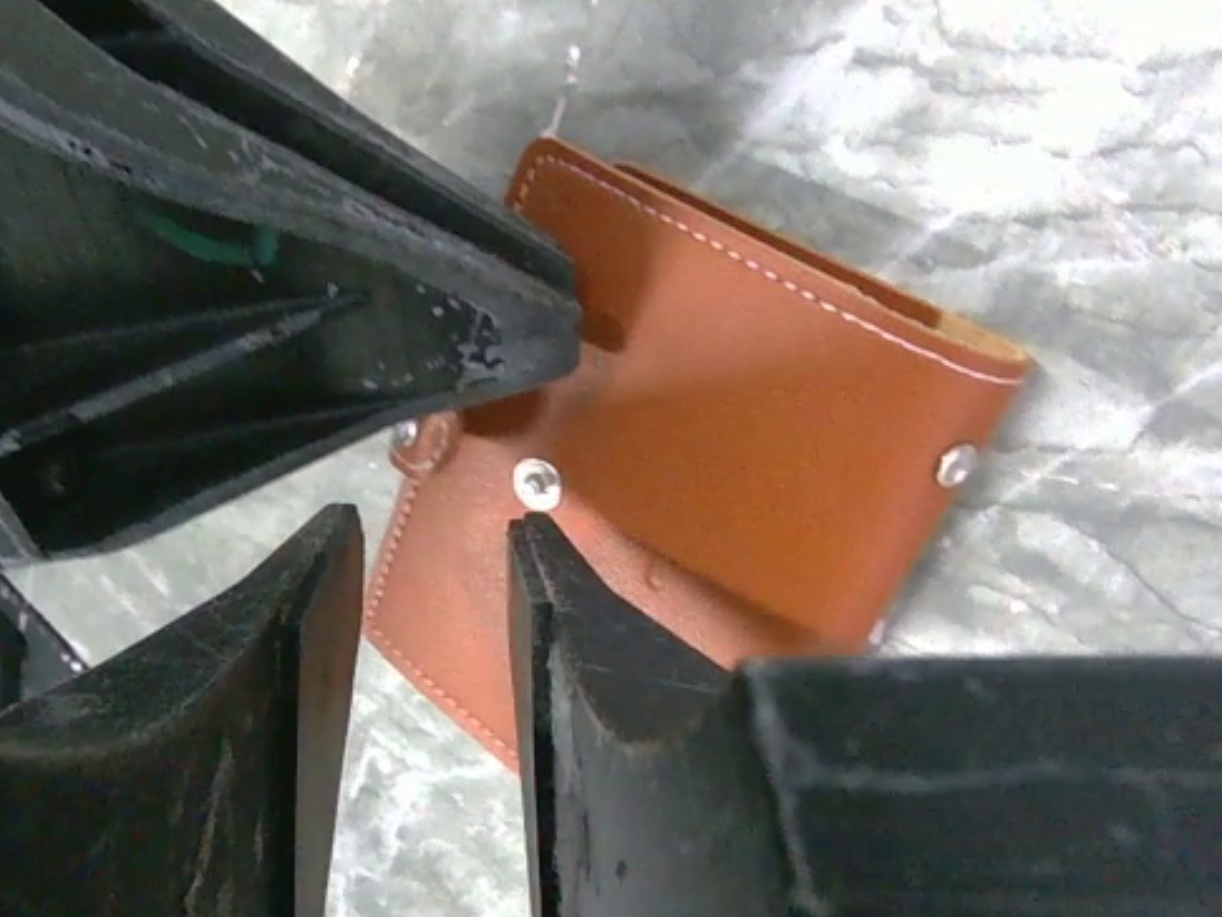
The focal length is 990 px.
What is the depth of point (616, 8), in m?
0.159
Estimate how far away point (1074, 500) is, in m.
0.133
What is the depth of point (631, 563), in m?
0.157
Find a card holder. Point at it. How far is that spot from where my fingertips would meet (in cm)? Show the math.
Where the fingertips would meet: pixel (451, 518), depth ≈ 14.9 cm
Card holder: pixel (769, 424), depth ≈ 13.9 cm
Forward = object depth - fingertip depth = 13.9 - 14.9 = -1.0 cm
Right of the fingertips ≈ 4.5 cm
Down from the fingertips ≈ -1.4 cm
Total distance = √(forward² + right² + down²) = √((-1.0)² + 4.5² + (-1.4)²) = 4.8 cm
